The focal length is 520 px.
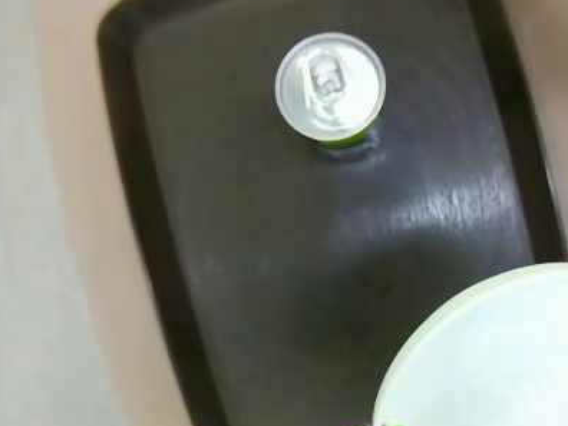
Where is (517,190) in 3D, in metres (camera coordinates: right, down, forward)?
(0.157, -0.018, 0.328)

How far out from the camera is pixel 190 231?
37.4 cm

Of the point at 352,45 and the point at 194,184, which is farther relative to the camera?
the point at 194,184

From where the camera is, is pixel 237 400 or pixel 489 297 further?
pixel 237 400

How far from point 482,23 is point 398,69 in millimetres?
68

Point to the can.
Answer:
[330,89]

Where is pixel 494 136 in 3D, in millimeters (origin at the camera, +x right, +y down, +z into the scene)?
(141, -54, 331)

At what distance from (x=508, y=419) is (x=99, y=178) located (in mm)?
343

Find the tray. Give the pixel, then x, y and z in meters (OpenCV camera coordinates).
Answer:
(253, 296), at (-0.022, 0.058, 0.364)

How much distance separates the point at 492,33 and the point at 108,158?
295 millimetres

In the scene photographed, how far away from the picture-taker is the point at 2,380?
432mm

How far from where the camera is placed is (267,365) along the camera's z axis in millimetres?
364

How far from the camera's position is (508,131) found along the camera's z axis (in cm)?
32.7

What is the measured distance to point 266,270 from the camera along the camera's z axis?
14.26 inches

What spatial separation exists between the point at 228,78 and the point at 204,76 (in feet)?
0.062

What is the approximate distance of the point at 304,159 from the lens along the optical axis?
0.357 m

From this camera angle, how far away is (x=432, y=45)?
338mm

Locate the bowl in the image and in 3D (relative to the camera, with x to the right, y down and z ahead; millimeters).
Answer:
[538,387], at (76, 52, 137)

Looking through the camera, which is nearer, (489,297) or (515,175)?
(489,297)

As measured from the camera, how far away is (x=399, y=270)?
0.344 meters
